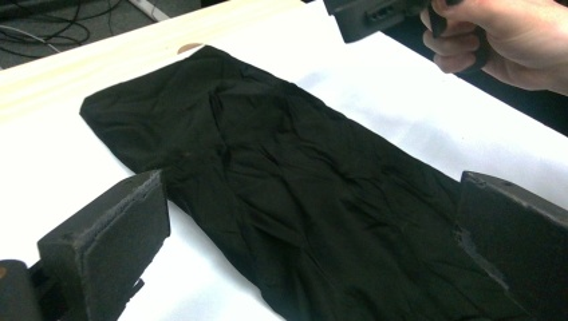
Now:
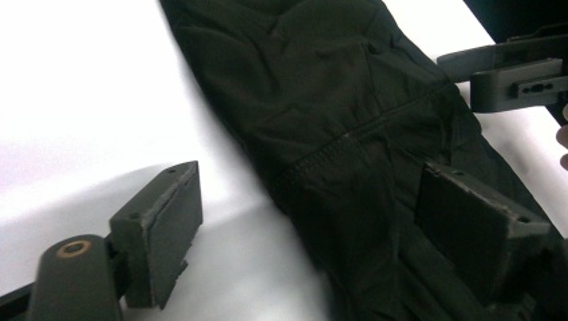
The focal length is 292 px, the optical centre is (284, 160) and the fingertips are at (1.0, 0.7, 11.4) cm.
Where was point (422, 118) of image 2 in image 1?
[269, 115]
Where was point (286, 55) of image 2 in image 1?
[164, 119]
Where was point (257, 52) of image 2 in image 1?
[144, 127]
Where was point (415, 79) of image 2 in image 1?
[254, 95]
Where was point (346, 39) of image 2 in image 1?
[204, 89]
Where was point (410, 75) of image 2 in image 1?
[250, 94]
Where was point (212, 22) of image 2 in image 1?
[113, 122]
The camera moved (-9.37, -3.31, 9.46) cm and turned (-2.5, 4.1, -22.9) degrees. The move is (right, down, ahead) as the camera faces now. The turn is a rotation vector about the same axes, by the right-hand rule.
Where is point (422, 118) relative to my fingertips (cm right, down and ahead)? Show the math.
Same point in image 1: (269, 115)
Lens distortion: small
With the camera's turn undone = (269, 115) rotated by (2.5, -4.1, 22.9) degrees = (270, 96)
Disparity in x = 270 - 422 = -152 px
Pixels from centre = 270 - 284 = -14 px
Depth = (focal length × move right - pixels from centre × move ahead) / disparity = (292 × (-9.37) - (-14) × 9.46) / (-152) = (-2736.04 - (-132.44)) / (-152) = -2603.6 / (-152) = 17.1 cm
Right of the camera = (x - centre x) × depth / focal length = (422 - 284) × 17.1 / 292 = 8.1 cm
Down from the camera = (y - centre y) × depth / focal length = (118 - 160) × 17.1 / 292 = -2.5 cm
From the fingertips = (right, down, depth) - fingertips = (8.1, -2.5, 17.1) - (1.0, 0.7, 11.4) = (7.1, -3.2, 5.7) cm
Between the fingers? no
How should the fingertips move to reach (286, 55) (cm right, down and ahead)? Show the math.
Same point in image 1: (164, 119)
Lens distortion: small
With the camera's turn undone = (164, 119) rotated by (2.5, -4.1, 22.9) degrees = (167, 55)
Disparity in x = 167 - 286 = -119 px
Pixels from centre = 167 - 284 = -117 px
Depth = (focal length × move right - pixels from centre × move ahead) / disparity = (292 × (-9.37) - (-117) × 9.46) / (-119) = (-2736.04 - (-1106.82)) / (-119) = -1629.22 / (-119) = 13.7 cm
Right of the camera = (x - centre x) × depth / focal length = (286 - 284) × 13.7 / 292 = 0.1 cm
Down from the camera = (y - centre y) × depth / focal length = (55 - 160) × 13.7 / 292 = -4.9 cm
From the fingertips = (right, down, depth) - fingertips = (0.1, -4.9, 13.7) - (1.0, 0.7, 11.4) = (-0.9, -5.6, 2.3) cm
Between the fingers? no
